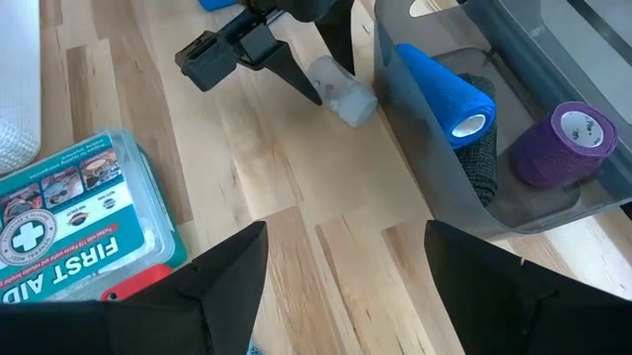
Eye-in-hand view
In this image, which is closer: the blue roll located at 443,94 or the point at 216,208?
a. the point at 216,208
b. the blue roll located at 443,94
Answer:
b. the blue roll located at 443,94
What distance separates the purple roll located at 571,143 from the camera?
a. 21 cm
b. 32 cm
c. 47 cm
Answer:
a. 21 cm
How far is the blue roll located at 443,94 away from the point at 592,165?
a. 3 cm
b. 6 cm
c. 1 cm
d. 11 cm
Answer:
d. 11 cm
I'd like the distance from the camera to the grey tray located at 434,187.
a. 11 cm
b. 23 cm
c. 48 cm
Answer:
b. 23 cm
From the camera, how far is the point at 477,132?
a. 22 cm
b. 10 cm
c. 7 cm
d. 15 cm
Answer:
a. 22 cm
